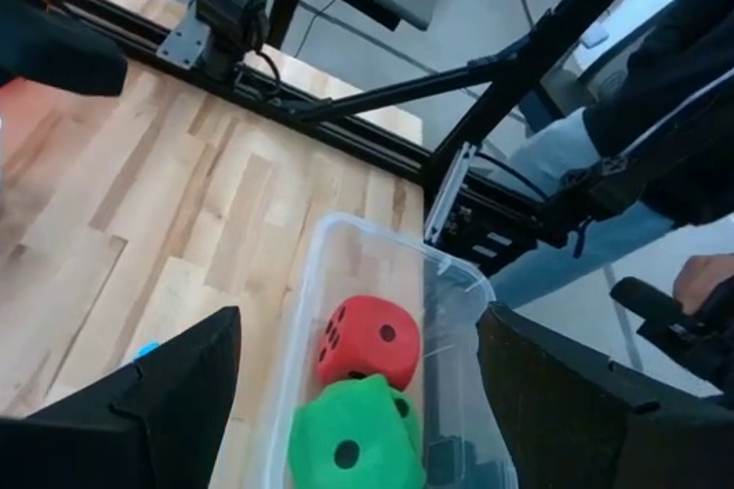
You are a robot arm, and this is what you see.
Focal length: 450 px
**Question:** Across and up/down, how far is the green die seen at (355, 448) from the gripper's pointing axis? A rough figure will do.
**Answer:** 1 centimeter to the right; 17 centimeters down

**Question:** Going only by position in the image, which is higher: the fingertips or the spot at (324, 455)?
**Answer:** the fingertips

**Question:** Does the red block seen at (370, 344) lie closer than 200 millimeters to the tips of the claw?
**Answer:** no

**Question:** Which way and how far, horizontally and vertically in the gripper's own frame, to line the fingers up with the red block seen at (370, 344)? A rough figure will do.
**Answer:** 4 centimeters to the right; 18 centimeters down

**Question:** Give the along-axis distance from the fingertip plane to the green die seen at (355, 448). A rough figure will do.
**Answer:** 13 centimeters

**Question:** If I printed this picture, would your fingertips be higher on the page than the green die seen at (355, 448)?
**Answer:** yes

